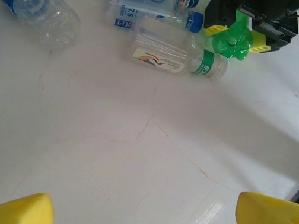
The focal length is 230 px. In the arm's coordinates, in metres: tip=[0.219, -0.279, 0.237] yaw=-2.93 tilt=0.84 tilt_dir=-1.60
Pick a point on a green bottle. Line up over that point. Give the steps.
Green bottle: pixel (234, 42)
Where the gripper would land: (99, 206)
Error right in the image ≈ 0.189 m
Error up in the image ≈ 0.238 m
Image right, in the arm's axes = (cos(yaw), sin(yaw)) = (cos(-2.93), sin(-2.93)) = (-0.978, -0.210)
Image up, in the arm's axes = (-sin(yaw), cos(yaw)) = (0.210, -0.978)
Move = error right × image right + error up × image up = 0.189 × (-0.978, -0.210) + 0.238 × (0.210, -0.978) = (-0.135, -0.272) m
Goal = tip + move = (0.219, -0.279) + (-0.135, -0.272) = (0.084, -0.551) m
Length of the move = √((-0.135)² + (-0.272)²) = 0.304 m
Lined up already (within 0.02 m)? 0.304 ≥ 0.02, so no
